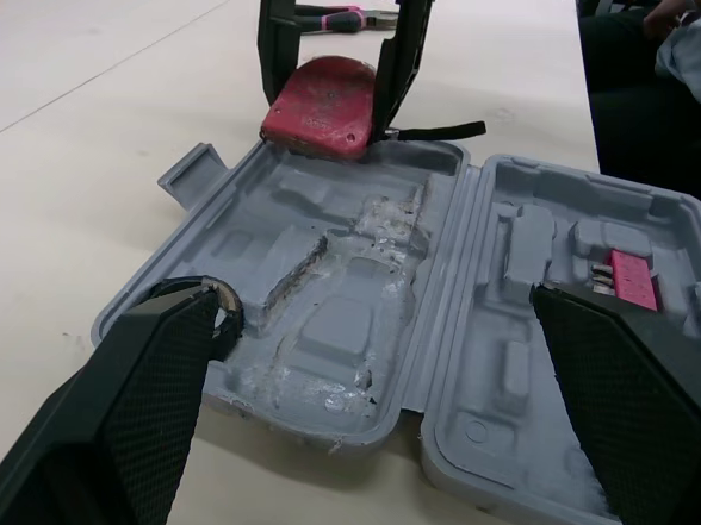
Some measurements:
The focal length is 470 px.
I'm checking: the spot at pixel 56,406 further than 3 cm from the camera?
yes
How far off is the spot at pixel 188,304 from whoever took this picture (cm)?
8.5 cm
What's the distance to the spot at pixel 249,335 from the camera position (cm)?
19.2 cm
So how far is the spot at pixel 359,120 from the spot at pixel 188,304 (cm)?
18.4 cm
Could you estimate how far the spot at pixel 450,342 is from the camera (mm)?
184 mm
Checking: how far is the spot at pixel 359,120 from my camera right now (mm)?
246 mm
